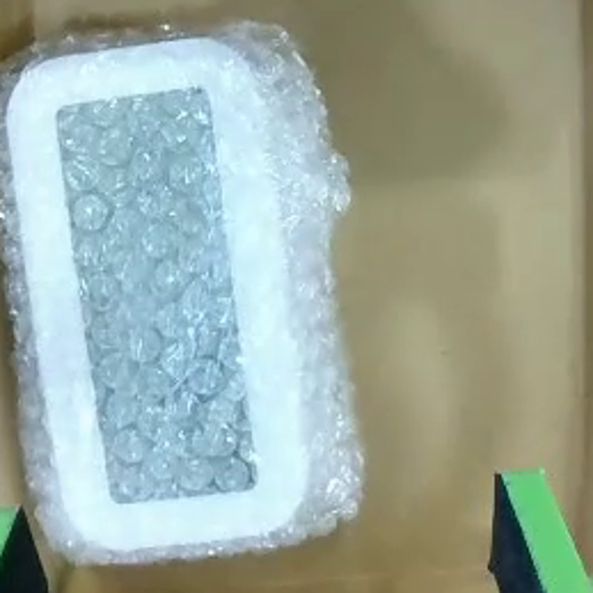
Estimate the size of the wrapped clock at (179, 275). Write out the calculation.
Actual size: about 14.3 cm
Opposite edges: (155, 34), (207, 555)
Size in pixels = sqrt((207 - 155)^2 + (555 - 34)^2) = 524 px
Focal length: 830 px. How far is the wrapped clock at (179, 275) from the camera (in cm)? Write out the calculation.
Depth = focal length * actual size / size in pixels = 830 * 14.3 / 524 = 22.7 cm
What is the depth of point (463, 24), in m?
0.250
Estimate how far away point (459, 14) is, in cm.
25.0
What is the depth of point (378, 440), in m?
0.287
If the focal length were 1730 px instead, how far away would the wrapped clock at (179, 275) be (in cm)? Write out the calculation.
Depth = focal length * actual size / size in pixels = 1730 * 14.3 / 524 = 47.2 cm
